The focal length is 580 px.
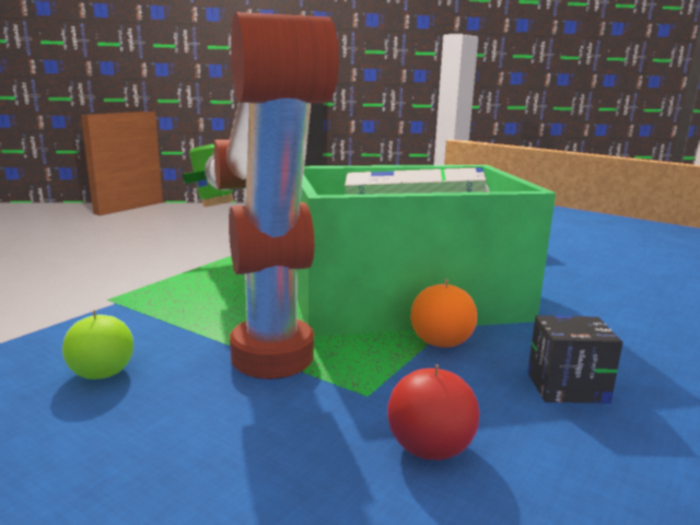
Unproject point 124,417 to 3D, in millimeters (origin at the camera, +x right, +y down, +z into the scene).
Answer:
(-207, 142, 531)

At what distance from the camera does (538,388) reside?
0.59 metres

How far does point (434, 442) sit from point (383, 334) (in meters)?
0.26

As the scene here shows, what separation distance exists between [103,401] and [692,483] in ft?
1.71

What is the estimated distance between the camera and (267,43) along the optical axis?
438mm

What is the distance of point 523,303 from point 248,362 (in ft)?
1.18

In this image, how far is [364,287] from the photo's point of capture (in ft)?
2.26

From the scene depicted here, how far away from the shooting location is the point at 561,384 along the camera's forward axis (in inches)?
22.28

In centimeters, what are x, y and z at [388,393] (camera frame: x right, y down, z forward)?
(3.9, 13.1, 58.2)

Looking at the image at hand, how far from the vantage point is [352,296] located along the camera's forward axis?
0.69 m

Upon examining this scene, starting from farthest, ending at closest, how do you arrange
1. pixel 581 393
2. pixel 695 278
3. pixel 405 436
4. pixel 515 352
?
pixel 695 278
pixel 515 352
pixel 581 393
pixel 405 436

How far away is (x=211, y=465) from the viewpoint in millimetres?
472

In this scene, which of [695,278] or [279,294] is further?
[695,278]

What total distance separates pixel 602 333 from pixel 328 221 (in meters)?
0.31

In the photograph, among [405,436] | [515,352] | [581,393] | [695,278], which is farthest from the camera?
[695,278]

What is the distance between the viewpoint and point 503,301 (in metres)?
0.73

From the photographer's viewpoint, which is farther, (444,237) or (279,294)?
(444,237)

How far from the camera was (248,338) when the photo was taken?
60.9 centimetres

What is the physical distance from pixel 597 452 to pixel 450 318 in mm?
201

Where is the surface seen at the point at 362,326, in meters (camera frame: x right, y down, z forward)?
(0.015, 0.078, 0.704)

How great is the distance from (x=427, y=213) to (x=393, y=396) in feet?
0.85

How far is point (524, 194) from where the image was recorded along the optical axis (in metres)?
0.69
